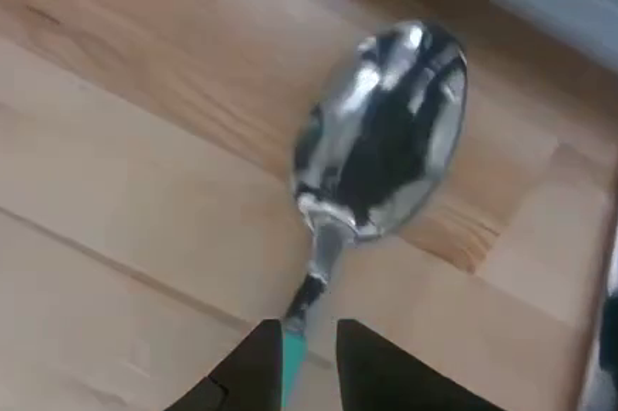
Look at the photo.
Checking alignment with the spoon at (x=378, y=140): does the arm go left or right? right
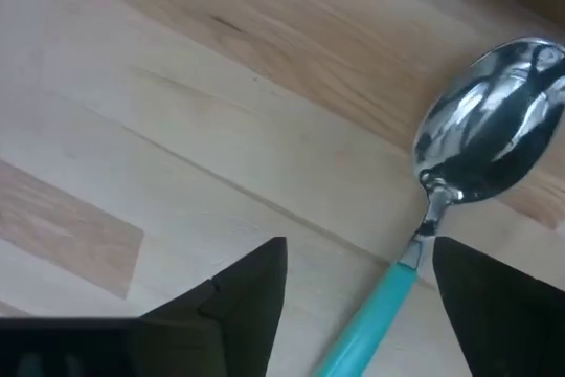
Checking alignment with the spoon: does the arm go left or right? right
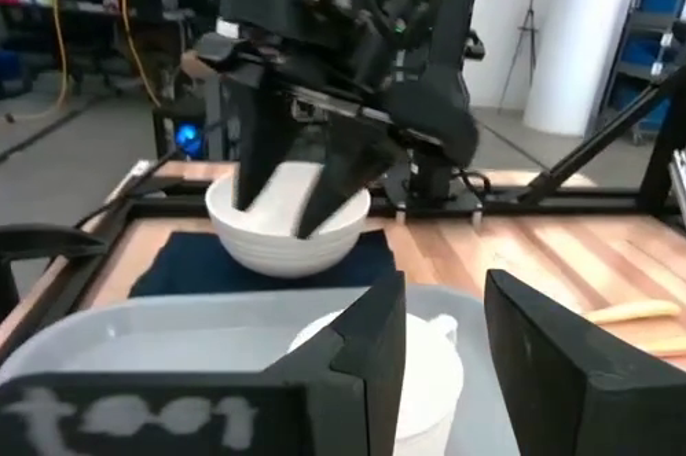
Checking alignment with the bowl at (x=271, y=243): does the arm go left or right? left
